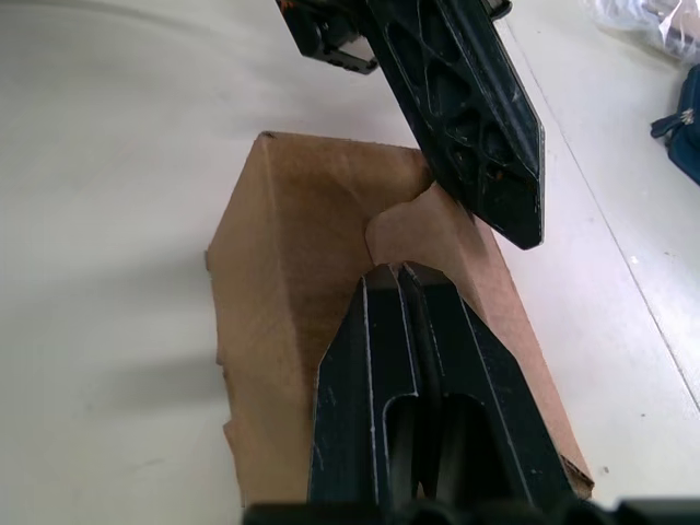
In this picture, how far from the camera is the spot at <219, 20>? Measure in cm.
~18.3 cm

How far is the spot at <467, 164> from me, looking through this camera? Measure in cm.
~11.1 cm

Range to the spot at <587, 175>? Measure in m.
~0.267 m

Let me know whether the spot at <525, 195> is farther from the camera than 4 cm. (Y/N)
Y

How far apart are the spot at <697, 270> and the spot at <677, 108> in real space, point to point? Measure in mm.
~164 mm

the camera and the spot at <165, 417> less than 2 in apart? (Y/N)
N

